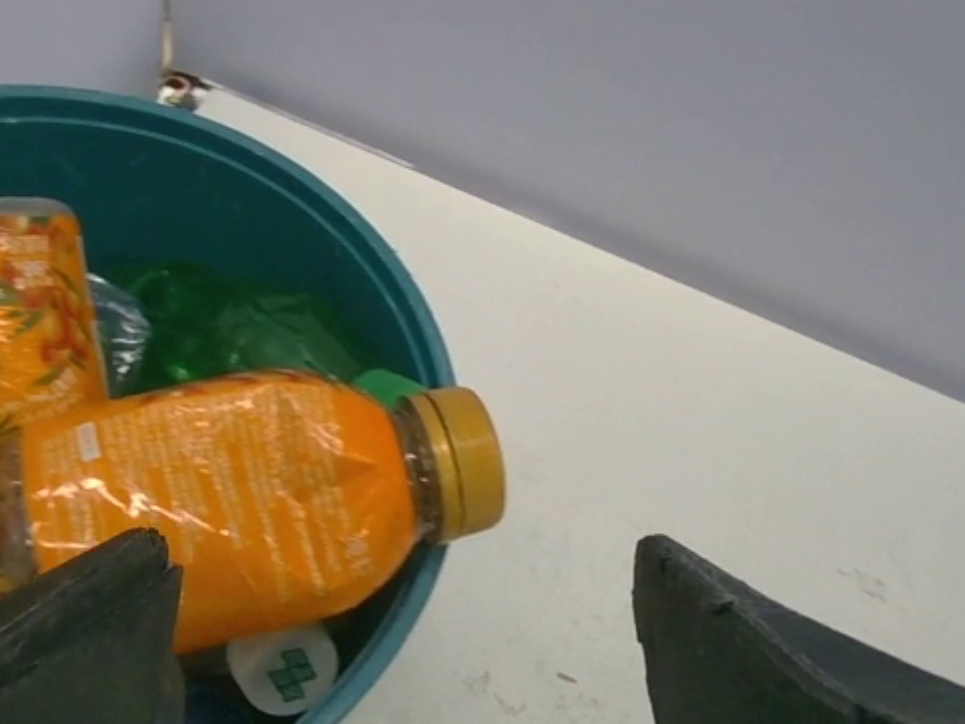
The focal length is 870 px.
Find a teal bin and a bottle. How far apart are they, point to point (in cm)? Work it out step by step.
Teal bin: pixel (181, 189), depth ≈ 31.0 cm
Bottle: pixel (293, 480), depth ≈ 20.4 cm
Gap in the image plane ≈ 11.5 cm
Depth gap = 31.0 - 20.4 = 10.6 cm
Distance = sqrt(gap in the image plane^2 + depth gap^2) = sqrt(11.5^2 + 10.6^2) = 15.6 cm
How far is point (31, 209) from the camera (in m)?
0.22
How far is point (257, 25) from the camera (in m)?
0.65
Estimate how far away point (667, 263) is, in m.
0.71
